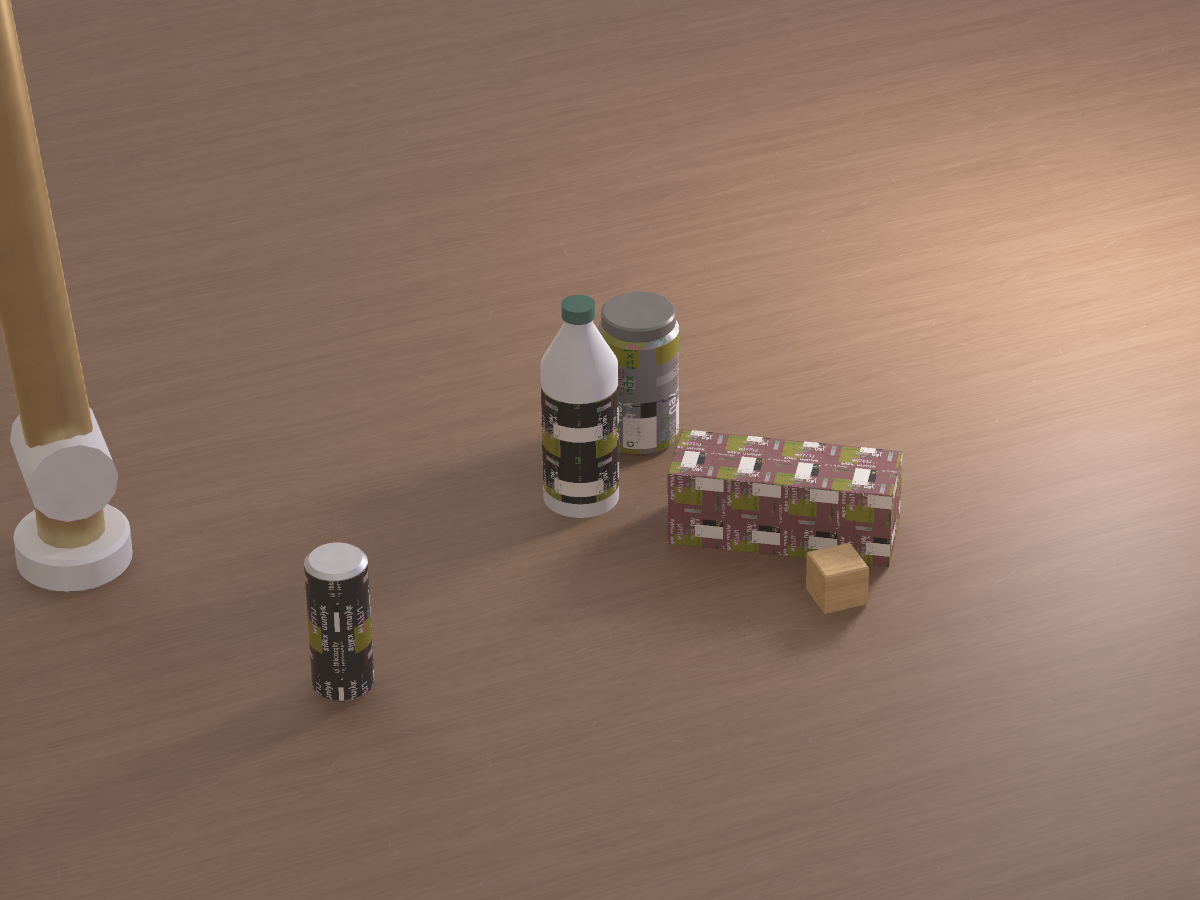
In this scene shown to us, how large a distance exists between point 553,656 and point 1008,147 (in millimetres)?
1002

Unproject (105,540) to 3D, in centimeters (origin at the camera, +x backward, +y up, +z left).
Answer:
(-332.1, -8.0, 43.8)

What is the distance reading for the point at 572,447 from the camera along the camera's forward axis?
11.028ft

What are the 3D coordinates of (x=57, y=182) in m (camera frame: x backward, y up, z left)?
(-3.921, 0.280, 0.567)

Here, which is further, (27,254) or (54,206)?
(54,206)

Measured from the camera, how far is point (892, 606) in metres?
3.29

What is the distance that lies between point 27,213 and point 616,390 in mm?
564

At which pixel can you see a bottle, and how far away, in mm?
(579, 416), 3342 mm

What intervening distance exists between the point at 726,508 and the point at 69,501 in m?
0.58

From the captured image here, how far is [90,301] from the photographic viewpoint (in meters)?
3.72

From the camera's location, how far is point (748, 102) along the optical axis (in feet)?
13.29

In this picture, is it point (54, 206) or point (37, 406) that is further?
point (54, 206)

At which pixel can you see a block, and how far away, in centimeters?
(837, 578), 325.9 centimeters

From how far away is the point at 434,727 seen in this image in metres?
3.15

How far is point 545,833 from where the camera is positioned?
3.03 m

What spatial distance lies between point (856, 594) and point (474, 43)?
1.12 m

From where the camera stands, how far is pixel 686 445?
3.36 m

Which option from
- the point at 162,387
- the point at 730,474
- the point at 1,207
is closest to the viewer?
the point at 1,207

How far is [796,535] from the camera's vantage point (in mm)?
3335
